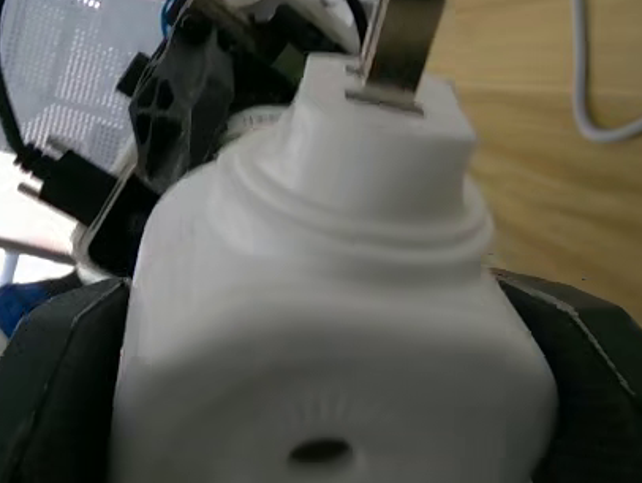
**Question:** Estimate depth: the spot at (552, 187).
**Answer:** about 45.9 cm

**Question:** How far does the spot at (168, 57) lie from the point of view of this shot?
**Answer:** about 14.8 cm

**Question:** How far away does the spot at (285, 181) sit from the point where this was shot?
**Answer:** about 7.2 cm

